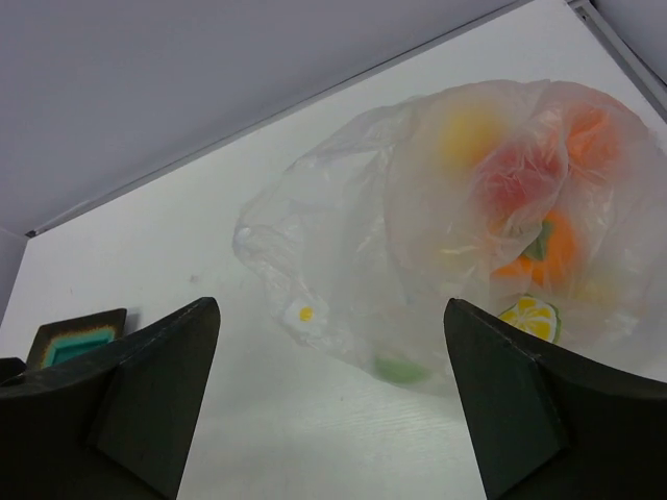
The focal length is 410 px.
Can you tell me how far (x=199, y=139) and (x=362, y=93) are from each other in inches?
12.95

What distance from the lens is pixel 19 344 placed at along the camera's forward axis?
721 mm

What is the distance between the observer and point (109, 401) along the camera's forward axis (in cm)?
7.8

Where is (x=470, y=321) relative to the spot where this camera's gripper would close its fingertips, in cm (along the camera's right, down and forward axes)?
(4.1, 0.0, -3.0)

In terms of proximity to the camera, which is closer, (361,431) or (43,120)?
(361,431)

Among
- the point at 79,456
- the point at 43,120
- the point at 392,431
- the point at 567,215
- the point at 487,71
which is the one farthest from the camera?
the point at 43,120

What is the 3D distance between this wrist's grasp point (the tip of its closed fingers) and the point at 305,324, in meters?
0.151

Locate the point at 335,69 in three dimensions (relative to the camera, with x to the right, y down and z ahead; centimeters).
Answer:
(0.9, -29.5, 67.5)

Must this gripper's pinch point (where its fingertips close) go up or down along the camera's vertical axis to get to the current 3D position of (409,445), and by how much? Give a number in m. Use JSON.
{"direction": "down", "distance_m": 0.163}

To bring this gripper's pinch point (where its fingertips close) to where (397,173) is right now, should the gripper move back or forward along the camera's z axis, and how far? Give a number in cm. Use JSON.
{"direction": "forward", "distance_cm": 14.2}

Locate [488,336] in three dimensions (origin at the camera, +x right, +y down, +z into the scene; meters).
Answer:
(0.041, 0.023, 0.105)

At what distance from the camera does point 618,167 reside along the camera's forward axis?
0.973 ft

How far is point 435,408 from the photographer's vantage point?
385 millimetres

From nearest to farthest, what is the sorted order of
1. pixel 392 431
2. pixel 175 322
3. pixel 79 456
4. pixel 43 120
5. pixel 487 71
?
pixel 79 456 < pixel 175 322 < pixel 392 431 < pixel 487 71 < pixel 43 120

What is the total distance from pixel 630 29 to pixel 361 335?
0.491 meters

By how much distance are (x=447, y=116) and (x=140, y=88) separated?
55.3 centimetres

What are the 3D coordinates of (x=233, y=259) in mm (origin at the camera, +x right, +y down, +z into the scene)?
(-136, 16, 582)

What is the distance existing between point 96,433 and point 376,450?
0.367 metres

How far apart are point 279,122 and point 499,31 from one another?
351 millimetres

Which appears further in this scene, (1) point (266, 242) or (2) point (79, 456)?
(1) point (266, 242)

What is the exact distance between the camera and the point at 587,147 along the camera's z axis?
0.966ft

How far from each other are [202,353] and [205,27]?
592mm

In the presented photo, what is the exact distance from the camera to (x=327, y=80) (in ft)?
2.263

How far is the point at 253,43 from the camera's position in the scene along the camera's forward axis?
2.030 ft

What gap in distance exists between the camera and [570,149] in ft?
0.966

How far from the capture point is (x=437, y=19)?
2.022ft

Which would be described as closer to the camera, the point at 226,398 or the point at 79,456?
the point at 79,456
